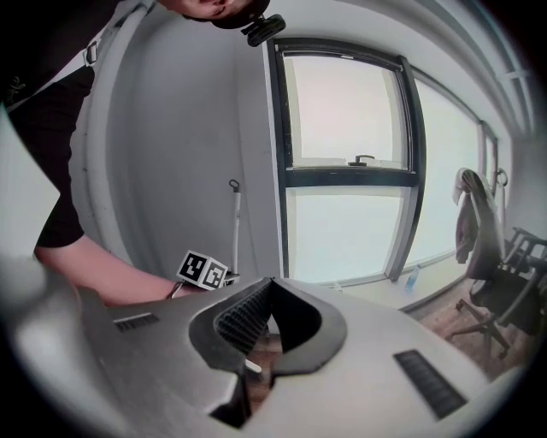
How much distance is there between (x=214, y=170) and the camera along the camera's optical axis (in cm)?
39.6

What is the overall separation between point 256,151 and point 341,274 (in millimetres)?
1018

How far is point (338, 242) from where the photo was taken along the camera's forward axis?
81.2cm

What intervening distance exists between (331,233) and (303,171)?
432 mm

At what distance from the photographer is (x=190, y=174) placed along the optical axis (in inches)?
15.98

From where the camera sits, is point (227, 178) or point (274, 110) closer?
point (227, 178)

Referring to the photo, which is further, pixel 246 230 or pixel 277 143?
pixel 277 143

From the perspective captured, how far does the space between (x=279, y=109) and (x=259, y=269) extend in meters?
0.730

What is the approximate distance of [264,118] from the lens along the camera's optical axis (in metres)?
0.327

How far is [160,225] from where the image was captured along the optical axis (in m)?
0.490

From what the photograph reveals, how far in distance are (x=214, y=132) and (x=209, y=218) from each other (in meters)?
0.303

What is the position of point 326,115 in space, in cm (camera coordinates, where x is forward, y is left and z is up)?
(58.8, -29.3, 57.0)

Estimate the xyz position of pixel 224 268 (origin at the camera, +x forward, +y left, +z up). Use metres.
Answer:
(0.290, 0.123, -0.126)

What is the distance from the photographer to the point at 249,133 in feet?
1.125

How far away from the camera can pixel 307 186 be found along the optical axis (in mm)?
660

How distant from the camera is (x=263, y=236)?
1.449 ft
